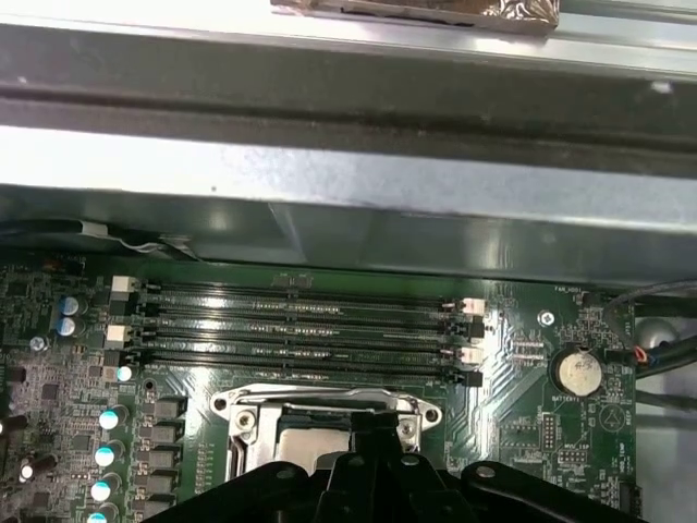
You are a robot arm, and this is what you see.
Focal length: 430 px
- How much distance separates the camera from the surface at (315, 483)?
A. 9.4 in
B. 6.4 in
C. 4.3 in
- C
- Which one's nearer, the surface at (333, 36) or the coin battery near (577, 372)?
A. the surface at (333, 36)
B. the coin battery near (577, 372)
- B
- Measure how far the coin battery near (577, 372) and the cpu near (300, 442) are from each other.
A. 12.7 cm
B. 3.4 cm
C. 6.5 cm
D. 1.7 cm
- A
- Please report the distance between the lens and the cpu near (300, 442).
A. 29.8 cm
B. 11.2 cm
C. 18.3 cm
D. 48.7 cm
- C
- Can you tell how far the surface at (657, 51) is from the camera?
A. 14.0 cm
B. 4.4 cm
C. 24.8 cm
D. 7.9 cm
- C
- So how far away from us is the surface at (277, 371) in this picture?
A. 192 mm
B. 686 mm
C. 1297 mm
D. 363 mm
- A
